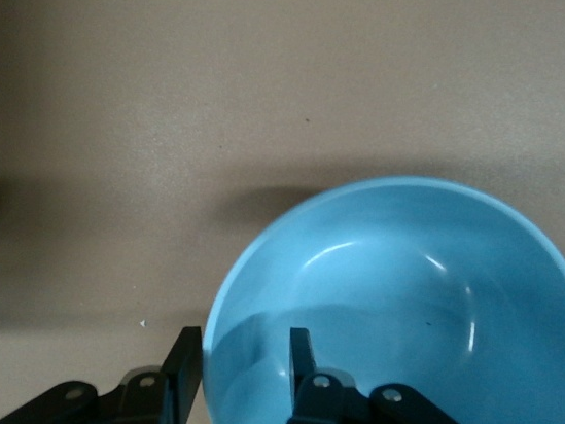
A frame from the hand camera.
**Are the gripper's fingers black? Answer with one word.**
Yes

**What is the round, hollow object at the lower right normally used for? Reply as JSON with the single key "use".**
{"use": "holding food or other items"}

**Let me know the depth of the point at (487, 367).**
about 16.7 centimetres

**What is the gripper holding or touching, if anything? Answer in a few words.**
Possibly the bowl's rim, between its fingers

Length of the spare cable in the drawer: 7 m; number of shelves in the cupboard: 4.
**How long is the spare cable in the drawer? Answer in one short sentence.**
The spare cable is 7 m long.

